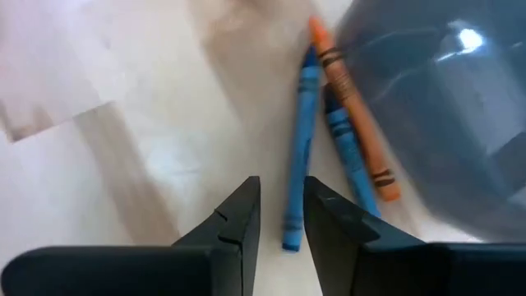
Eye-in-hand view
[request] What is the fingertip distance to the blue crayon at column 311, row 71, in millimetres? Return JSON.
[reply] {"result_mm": 55}
